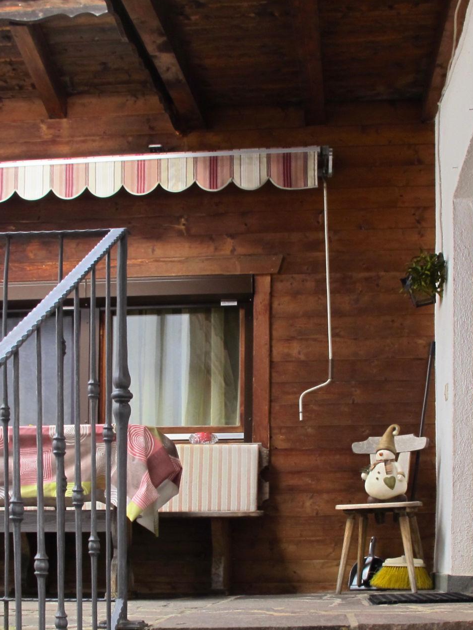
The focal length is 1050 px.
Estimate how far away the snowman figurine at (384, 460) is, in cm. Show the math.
Opposite edges: (390, 425), (402, 501)
Actual size ≈ 33.0 cm
Size in pixels = sqrt((402 - 390)^2 + (501 - 425)^2) = 77 px
Depth = focal length * actual size / size in pixels = 1050 * 33.0 / 77 = 450.0 cm
